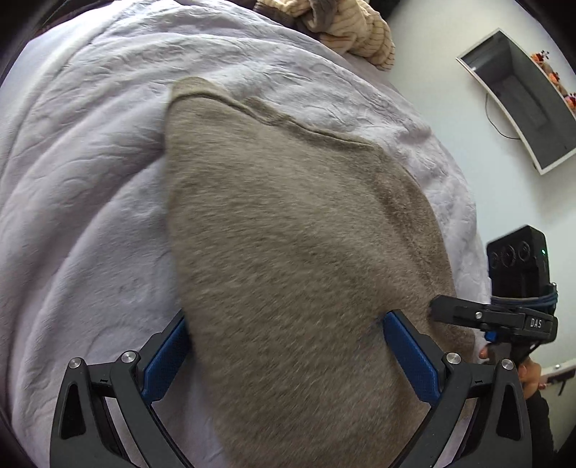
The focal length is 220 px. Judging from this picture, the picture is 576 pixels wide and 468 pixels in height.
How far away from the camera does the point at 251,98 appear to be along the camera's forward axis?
0.139m

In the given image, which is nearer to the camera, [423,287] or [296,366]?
[296,366]

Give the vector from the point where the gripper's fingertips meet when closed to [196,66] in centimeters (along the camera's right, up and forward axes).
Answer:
(-8.2, 19.4, 0.6)

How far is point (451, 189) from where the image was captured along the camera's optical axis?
281mm

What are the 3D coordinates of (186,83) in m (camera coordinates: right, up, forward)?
(-0.064, 0.100, 0.099)

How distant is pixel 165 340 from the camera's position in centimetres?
7.3

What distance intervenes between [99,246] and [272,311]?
0.097 m

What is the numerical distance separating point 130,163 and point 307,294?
12.2 cm

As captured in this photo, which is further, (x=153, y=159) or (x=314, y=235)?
(x=153, y=159)

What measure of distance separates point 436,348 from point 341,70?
0.326 meters

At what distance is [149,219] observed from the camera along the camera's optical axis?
103 millimetres

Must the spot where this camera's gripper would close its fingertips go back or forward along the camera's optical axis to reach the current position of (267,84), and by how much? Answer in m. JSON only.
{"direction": "forward", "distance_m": 0.035}

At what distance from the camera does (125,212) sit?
9.6cm

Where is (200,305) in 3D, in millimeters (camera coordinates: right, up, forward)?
(-30, -20, 68)

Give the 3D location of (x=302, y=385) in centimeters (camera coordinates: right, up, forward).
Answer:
(0.4, -4.8, 6.6)

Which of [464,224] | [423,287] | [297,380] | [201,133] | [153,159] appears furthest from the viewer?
[464,224]

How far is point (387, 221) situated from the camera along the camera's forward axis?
13.8 centimetres

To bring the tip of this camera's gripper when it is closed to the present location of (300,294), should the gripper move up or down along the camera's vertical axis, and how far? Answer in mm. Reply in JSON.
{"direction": "up", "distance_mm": 18}

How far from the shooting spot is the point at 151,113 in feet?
0.357

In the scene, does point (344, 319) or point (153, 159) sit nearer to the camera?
point (344, 319)

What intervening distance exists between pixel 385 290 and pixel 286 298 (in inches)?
2.33

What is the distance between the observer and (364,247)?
0.351ft

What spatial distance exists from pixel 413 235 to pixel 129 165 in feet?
0.644

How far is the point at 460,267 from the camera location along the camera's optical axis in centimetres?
23.3

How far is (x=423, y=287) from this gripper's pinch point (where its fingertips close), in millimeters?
92

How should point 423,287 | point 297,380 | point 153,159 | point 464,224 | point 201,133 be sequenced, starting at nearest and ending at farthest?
point 297,380, point 201,133, point 153,159, point 423,287, point 464,224

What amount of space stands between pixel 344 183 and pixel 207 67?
163mm
